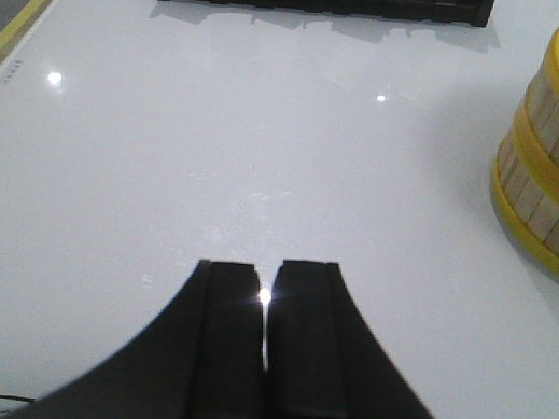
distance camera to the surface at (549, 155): 36 centimetres
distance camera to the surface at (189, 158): 46 centimetres
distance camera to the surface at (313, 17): 63 centimetres
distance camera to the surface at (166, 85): 53 centimetres
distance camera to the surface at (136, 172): 45 centimetres
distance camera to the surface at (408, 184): 45 centimetres
